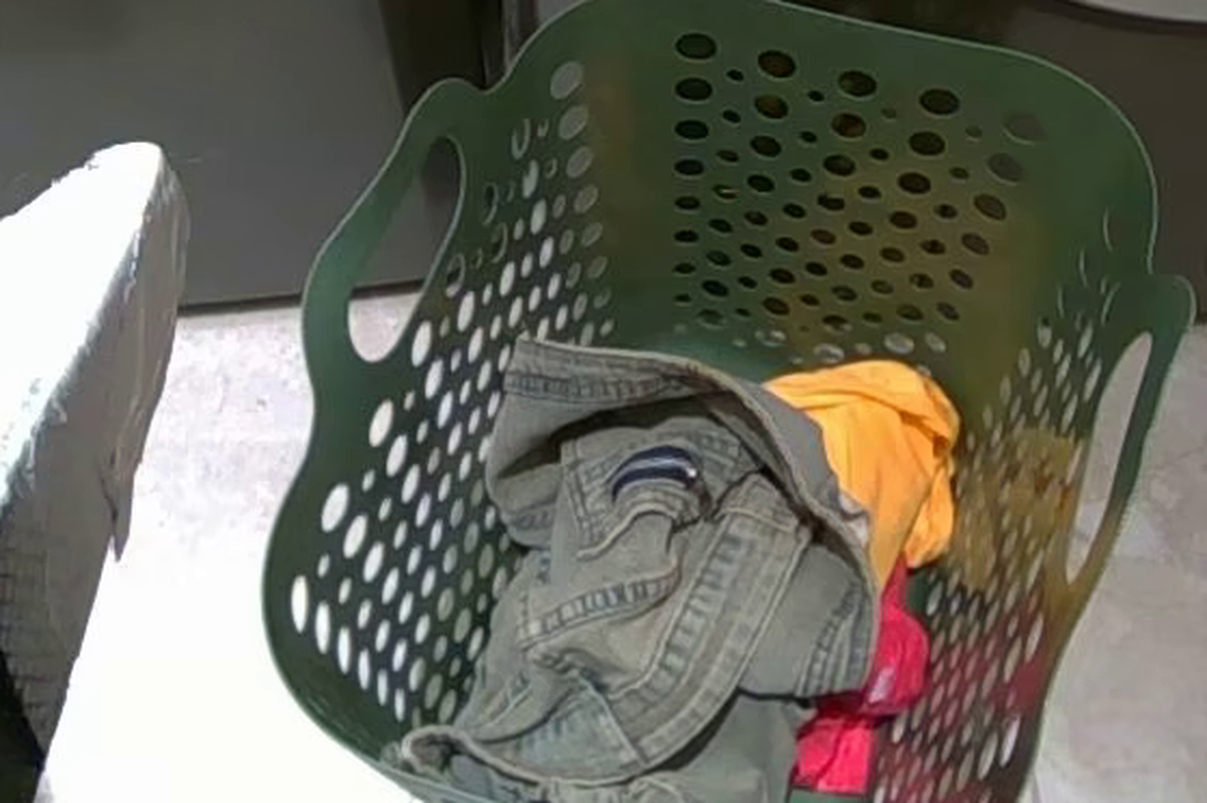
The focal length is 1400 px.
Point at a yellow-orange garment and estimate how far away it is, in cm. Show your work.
Position in the image: (888, 419)
Edge pixels: (845, 366), (942, 549)
Size in the image = √((942 − 845)² + (549 − 366)²) = 207 px
Real size ≈ 11.9 cm
Distance from the camera = focal length × real size ÷ size in the image = 1400 × 11.9 ÷ 207 = 80.5 cm
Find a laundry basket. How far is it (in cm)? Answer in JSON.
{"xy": [782, 186], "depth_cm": 75.1}
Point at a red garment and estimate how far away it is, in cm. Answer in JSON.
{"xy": [838, 737], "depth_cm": 73.5}
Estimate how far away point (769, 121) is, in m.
0.713
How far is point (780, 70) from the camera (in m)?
0.686
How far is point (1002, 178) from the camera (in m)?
0.681
